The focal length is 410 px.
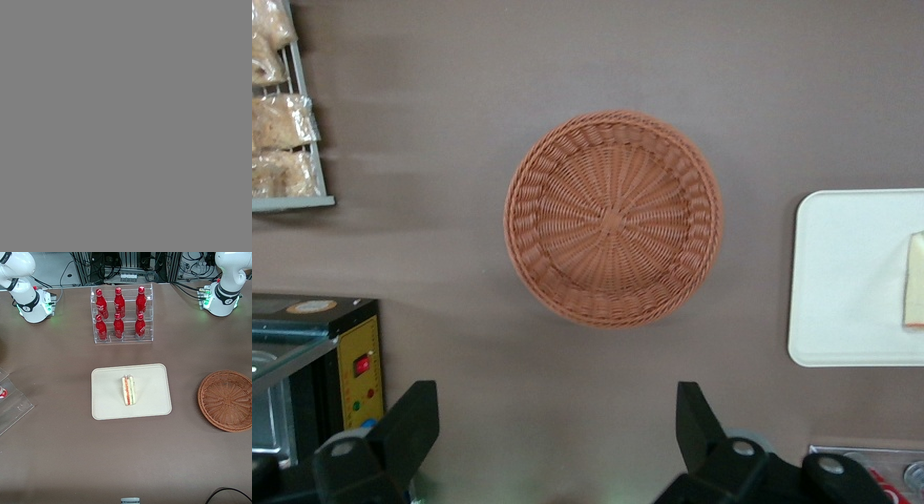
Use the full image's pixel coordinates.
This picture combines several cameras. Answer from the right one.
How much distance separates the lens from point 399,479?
0.395ft

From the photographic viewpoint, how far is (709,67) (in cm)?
56.0

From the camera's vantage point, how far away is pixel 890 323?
0.610 meters

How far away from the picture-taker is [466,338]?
2.139 ft

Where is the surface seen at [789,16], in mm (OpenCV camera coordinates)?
(268, -323, 544)

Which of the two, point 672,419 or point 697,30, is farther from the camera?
point 672,419

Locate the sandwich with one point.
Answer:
[914, 282]

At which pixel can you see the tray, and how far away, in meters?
(851, 279), 0.601 meters

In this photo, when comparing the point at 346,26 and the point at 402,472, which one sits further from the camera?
the point at 346,26

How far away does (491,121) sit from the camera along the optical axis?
588 mm

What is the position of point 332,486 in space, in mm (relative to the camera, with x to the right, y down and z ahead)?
(-58, 51, 91)

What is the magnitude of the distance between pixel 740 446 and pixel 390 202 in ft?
2.073

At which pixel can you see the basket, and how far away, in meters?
[612,220], 0.591 meters

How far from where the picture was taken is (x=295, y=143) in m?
0.572

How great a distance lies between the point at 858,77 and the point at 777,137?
12.9 cm

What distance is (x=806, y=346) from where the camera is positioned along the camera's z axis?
0.623 meters

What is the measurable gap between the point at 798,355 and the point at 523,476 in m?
0.493

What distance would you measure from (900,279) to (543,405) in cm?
57.7

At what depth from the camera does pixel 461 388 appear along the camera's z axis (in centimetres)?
66.9

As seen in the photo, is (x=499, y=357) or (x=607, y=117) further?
(x=499, y=357)
